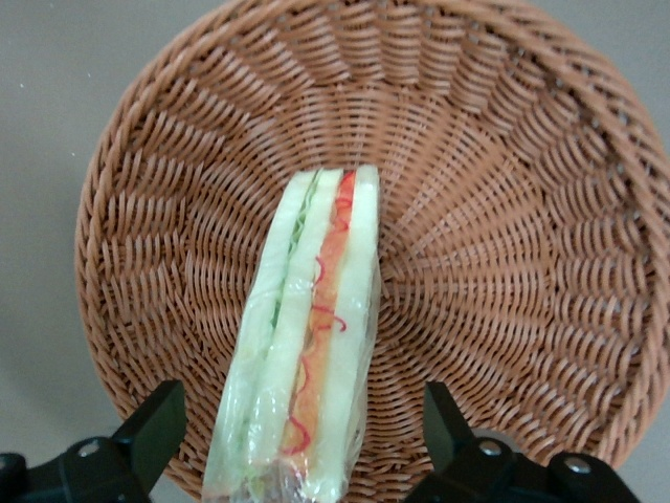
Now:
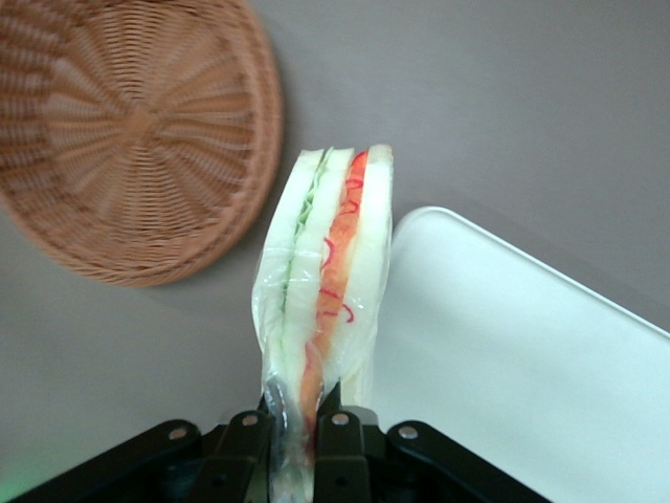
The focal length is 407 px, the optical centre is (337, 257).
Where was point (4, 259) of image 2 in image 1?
[46, 344]
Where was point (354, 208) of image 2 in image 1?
moved
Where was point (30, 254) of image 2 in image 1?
[88, 355]
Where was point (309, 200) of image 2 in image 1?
moved
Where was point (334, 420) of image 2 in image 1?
on the gripper
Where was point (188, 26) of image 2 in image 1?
[508, 179]
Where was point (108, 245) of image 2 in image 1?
hidden
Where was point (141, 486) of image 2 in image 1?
on the gripper
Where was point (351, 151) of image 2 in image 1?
moved
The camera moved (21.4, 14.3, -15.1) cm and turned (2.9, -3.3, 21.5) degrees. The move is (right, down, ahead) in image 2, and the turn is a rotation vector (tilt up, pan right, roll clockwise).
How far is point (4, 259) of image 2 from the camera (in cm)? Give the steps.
Same point in image 1: (46, 344)
Lens distortion: small
Without the rotation = (46, 344) rotated by (-2.9, 3.3, -21.5) degrees = (129, 457)
Shift in y = 457 - 259 = 198 px
Pixels from centre = 457 - 257 = 200 px
Depth = (focal length * move down - pixels from centre * move ahead) / shift = (407 * 14.3 - 200 * (-15.1)) / 198 = (5820.1 - (-3020)) / 198 = 8840.1 / 198 = 44.6 cm
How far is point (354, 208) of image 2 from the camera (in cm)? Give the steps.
Same point in image 1: it moved, so can't triangulate
Depth by eye ~ 17.2 cm
